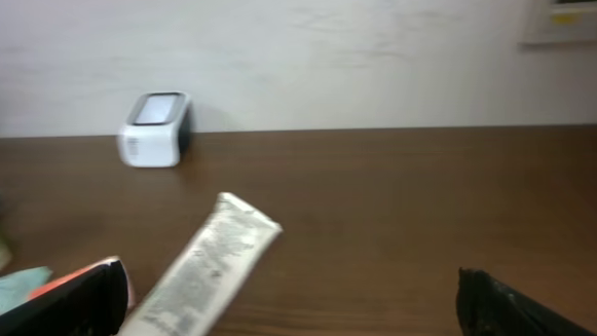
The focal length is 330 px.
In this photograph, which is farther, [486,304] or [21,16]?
[21,16]

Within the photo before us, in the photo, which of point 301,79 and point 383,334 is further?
point 301,79

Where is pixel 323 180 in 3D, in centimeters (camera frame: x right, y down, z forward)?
(3.4, 1.7, 47.5)

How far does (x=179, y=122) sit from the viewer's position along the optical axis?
1.730 feet

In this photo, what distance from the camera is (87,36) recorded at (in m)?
0.56

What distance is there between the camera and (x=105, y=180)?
0.50 m

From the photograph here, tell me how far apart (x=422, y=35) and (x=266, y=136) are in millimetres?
314

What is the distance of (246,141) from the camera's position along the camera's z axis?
0.60 metres

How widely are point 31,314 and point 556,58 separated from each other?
2.362ft

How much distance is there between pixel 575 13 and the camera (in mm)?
522

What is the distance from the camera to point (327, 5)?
530 mm

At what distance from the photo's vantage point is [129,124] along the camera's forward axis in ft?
1.70

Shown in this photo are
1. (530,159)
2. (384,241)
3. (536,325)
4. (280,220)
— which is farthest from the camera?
(530,159)

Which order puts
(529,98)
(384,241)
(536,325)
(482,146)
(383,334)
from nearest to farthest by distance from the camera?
(536,325), (383,334), (384,241), (482,146), (529,98)

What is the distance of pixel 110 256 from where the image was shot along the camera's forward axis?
13.95 inches

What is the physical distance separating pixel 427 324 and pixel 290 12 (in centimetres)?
47.5

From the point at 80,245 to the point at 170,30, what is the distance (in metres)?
0.38

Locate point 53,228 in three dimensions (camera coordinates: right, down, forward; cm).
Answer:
(-30.4, 7.5, 39.9)

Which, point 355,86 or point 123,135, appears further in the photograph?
point 355,86

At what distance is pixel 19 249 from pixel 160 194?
0.550ft

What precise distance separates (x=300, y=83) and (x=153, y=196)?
31.3 centimetres

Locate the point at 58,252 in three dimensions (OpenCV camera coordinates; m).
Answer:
(-0.271, 0.095, 0.361)

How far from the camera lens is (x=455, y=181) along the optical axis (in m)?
0.46
